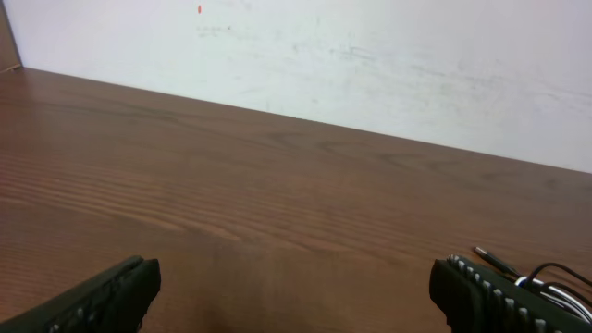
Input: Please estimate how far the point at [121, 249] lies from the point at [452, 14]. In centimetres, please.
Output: 58.9 centimetres
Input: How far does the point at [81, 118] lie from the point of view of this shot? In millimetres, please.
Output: 468 millimetres
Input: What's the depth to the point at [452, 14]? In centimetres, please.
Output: 50.4 centimetres
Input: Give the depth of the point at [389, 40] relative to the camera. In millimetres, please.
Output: 531 millimetres
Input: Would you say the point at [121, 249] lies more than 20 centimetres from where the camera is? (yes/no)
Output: yes
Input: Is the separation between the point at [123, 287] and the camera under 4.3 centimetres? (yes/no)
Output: no
